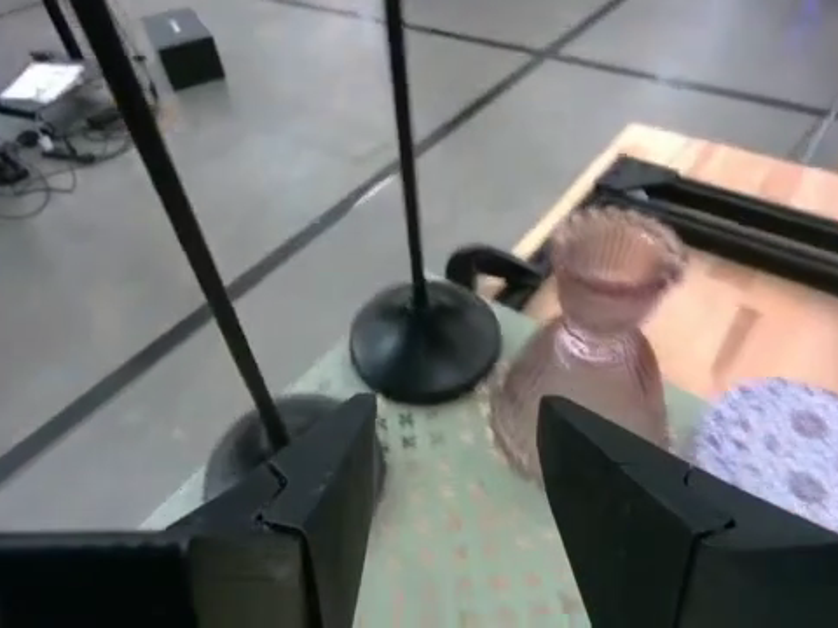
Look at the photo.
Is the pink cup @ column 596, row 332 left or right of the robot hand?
right
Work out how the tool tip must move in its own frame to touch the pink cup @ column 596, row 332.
right by 2.8 inches, down by 1.3 inches, forward by 5.2 inches
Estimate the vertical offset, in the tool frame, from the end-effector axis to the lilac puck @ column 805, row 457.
down by 1.4 inches
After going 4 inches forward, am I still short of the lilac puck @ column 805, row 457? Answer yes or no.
no
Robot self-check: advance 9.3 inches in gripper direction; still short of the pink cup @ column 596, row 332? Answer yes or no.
no
